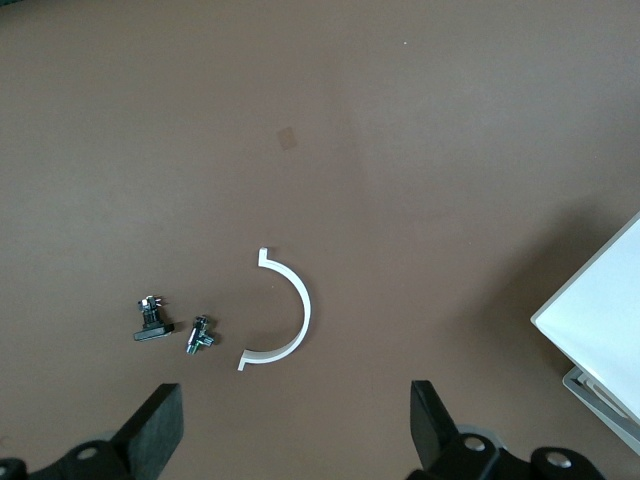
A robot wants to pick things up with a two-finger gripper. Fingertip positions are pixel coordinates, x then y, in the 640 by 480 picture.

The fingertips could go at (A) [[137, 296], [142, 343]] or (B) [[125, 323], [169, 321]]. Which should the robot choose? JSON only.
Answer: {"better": "A", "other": "slips"}

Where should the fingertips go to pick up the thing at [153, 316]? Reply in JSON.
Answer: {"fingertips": [[132, 338], [167, 313]]}

